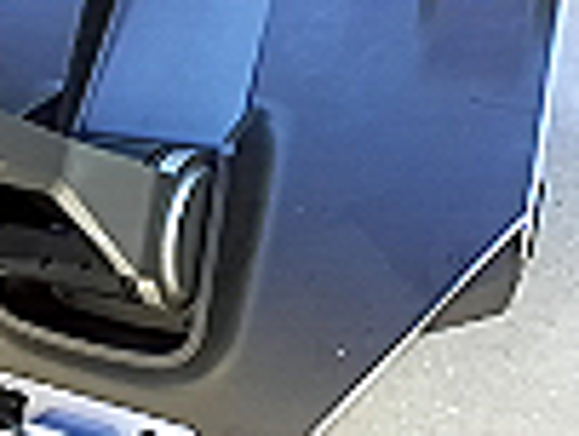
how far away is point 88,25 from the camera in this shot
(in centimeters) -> 50.2 cm
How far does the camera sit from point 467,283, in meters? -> 0.410 m
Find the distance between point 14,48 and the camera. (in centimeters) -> 51.6 cm
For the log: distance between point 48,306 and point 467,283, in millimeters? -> 361 mm
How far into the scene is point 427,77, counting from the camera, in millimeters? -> 419 mm
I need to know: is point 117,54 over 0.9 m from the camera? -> No
